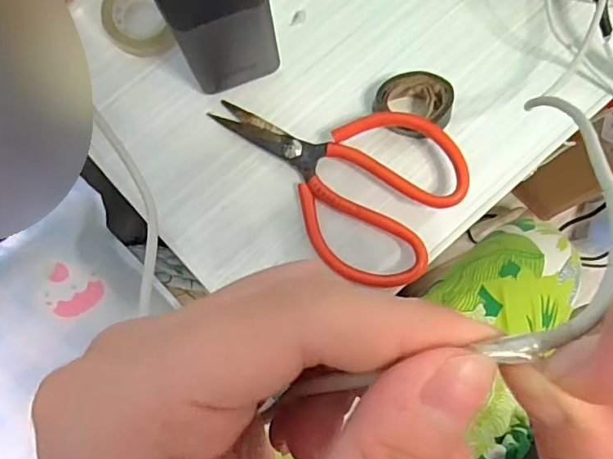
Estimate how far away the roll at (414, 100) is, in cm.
33.4
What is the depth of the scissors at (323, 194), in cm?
32.5
